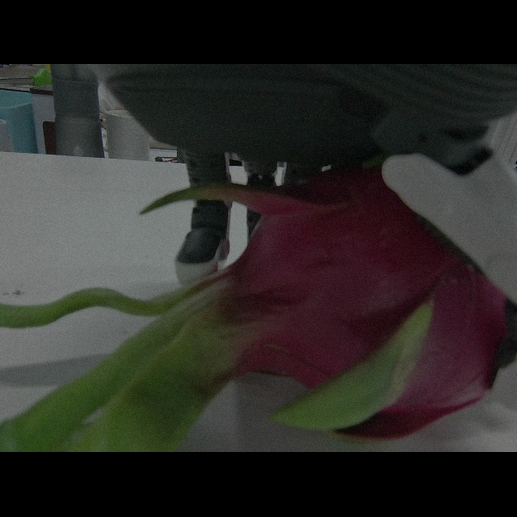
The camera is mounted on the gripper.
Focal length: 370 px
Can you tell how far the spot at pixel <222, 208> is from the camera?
0.185 m

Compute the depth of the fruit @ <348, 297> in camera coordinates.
0.127 m

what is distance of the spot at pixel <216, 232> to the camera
0.182 m

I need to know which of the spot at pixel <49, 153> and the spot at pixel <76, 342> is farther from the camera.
the spot at pixel <49, 153>

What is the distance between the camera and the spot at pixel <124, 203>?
0.337 m

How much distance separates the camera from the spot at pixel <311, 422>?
0.102 m

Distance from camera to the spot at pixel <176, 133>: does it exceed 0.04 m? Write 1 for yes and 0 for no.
1

